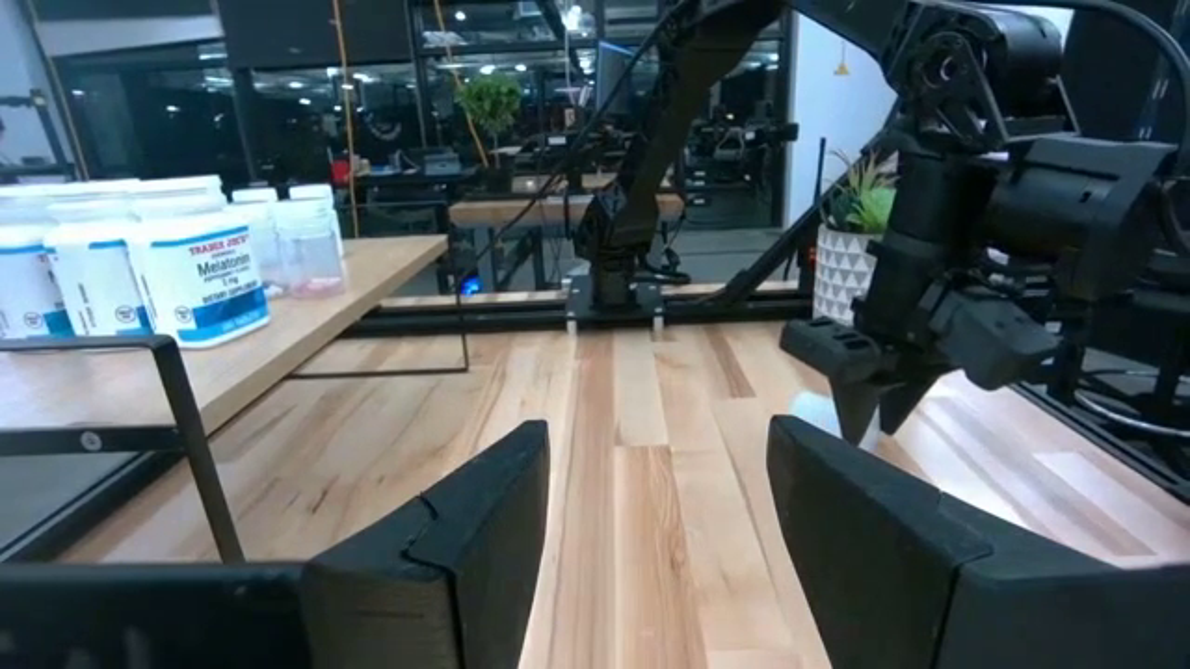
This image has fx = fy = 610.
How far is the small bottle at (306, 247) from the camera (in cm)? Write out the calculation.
Actual size ≈ 3.5 cm
Endpoints: (280, 253), (335, 242)
Apparent size = sqrt((335 - 280)^2 + (253 - 242)^2) = 56 px
Depth = focal length * actual size / apparent size = 610 * 3.5 / 56 = 38.1 cm
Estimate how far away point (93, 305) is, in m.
0.297
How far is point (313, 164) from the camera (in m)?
3.105
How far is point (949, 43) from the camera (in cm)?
31.7
